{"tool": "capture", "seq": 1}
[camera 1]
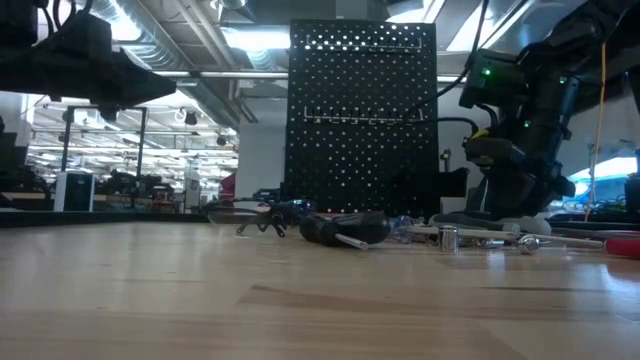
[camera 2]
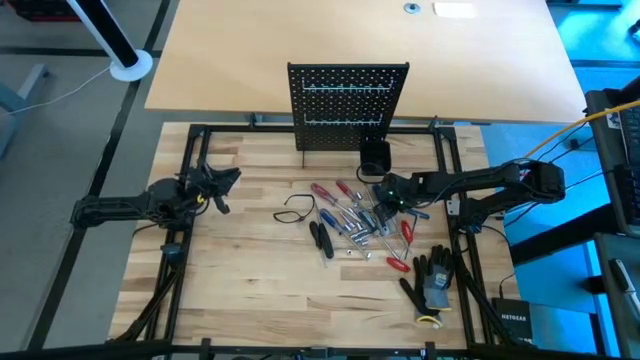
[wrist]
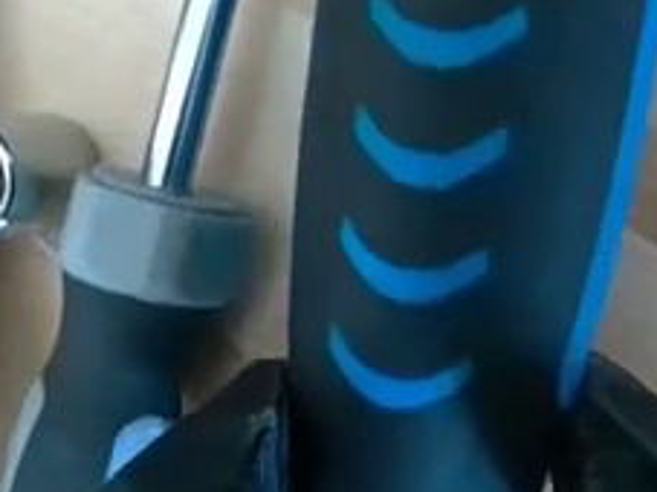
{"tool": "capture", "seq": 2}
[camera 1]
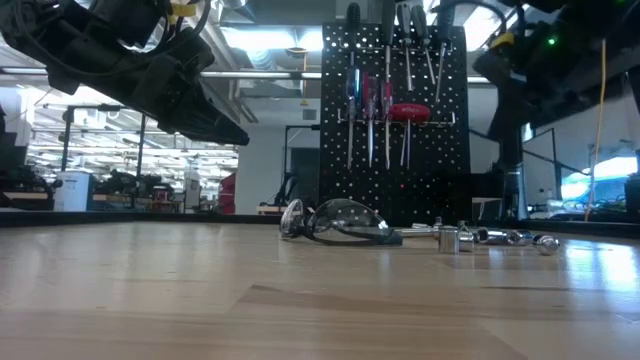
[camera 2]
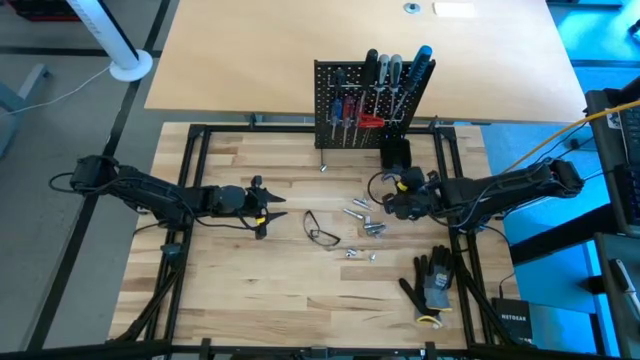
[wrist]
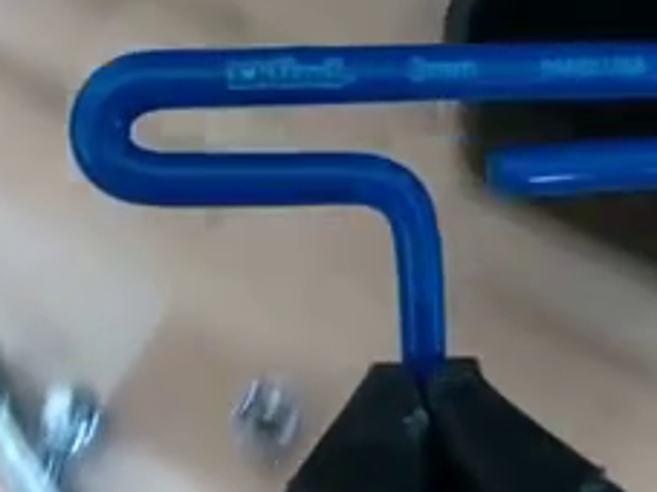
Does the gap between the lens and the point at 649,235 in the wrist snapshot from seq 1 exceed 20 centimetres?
no
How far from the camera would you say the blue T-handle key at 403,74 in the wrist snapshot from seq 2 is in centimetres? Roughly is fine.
around 10 centimetres
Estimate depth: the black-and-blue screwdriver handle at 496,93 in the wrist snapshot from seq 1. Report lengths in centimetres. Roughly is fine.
around 8 centimetres
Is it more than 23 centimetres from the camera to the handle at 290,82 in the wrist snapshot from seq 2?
no
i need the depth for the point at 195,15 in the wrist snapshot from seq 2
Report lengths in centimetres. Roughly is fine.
around 31 centimetres
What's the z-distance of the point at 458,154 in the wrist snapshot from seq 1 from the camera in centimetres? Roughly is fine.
around 8 centimetres
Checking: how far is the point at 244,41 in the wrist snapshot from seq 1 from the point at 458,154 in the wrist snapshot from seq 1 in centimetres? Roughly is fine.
around 4 centimetres
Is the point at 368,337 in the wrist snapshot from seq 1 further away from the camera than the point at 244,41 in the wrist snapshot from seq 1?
no
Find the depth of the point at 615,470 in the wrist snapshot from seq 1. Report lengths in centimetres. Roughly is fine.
around 9 centimetres
